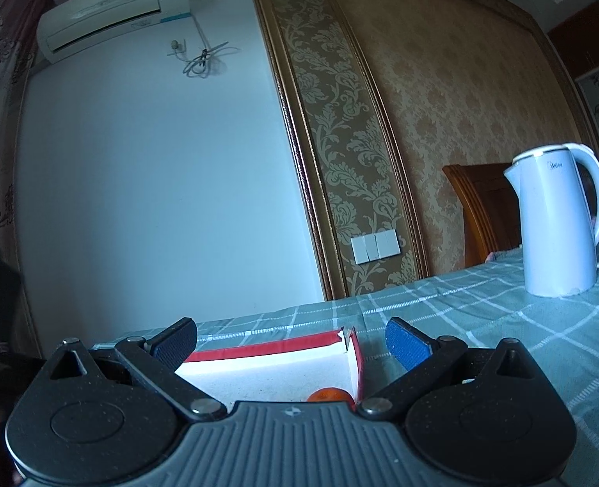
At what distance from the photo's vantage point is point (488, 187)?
1.075m

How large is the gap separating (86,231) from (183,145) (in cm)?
51.1

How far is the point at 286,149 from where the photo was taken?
1029mm

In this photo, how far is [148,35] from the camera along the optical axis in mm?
998

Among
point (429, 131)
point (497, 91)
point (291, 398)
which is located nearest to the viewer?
point (291, 398)

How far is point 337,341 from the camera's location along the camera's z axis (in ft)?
1.243

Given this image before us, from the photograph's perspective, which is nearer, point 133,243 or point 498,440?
point 498,440

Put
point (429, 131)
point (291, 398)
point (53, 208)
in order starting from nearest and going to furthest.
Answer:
point (291, 398) → point (53, 208) → point (429, 131)

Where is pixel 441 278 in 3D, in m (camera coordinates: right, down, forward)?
(0.358, 0.086, 0.669)

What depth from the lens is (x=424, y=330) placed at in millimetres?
390

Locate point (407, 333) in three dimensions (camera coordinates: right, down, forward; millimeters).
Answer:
(43, 35, 107)

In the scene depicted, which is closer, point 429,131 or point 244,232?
point 244,232

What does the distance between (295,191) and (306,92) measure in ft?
1.270

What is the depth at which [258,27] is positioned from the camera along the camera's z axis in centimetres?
104.7

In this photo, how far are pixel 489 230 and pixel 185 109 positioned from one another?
129.5 centimetres

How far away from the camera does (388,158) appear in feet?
3.385

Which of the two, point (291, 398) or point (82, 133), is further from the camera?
point (82, 133)

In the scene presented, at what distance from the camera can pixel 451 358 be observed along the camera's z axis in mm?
74

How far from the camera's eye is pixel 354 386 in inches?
11.01

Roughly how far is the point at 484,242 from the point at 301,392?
0.995m

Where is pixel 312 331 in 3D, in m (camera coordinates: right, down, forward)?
(0.025, 0.161, 0.515)

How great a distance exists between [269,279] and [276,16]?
1137mm

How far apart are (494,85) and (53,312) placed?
100.38 inches
